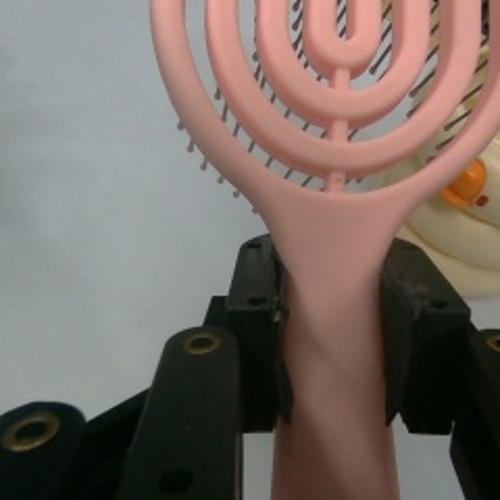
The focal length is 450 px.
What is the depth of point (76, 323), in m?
0.22
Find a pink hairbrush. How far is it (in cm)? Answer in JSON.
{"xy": [317, 36], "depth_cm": 7.1}
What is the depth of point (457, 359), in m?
0.07
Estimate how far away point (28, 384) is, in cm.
20.6
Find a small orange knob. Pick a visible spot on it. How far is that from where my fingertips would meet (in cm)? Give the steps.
Where the fingertips would meet: pixel (318, 275), depth ≈ 11.2 cm
Small orange knob: pixel (463, 192), depth ≈ 18.5 cm
Ahead = object depth − fingertip depth = 18.5 − 11.2 = 7.3 cm
Right of the fingertips ≈ 6.5 cm
Down from the fingertips ≈ -3.0 cm
Straight-line distance = √(ahead² + right² + down²) = √(7.3² + 6.5² + (-3.0)²) = 10.2 cm
